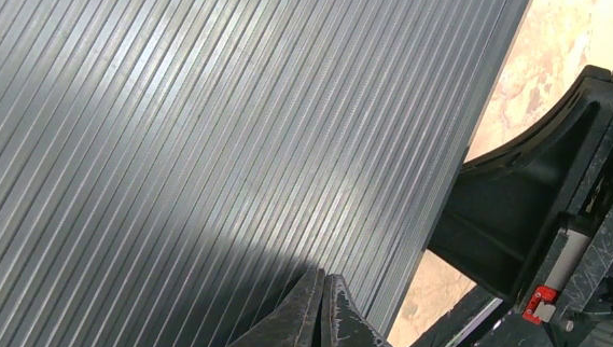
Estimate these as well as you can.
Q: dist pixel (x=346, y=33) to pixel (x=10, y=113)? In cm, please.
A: 9.4 cm
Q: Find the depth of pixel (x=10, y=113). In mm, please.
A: 112 mm
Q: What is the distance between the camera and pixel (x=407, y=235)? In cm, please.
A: 16.8 cm
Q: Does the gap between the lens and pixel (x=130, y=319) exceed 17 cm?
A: No
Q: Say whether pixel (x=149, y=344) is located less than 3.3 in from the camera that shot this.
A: No
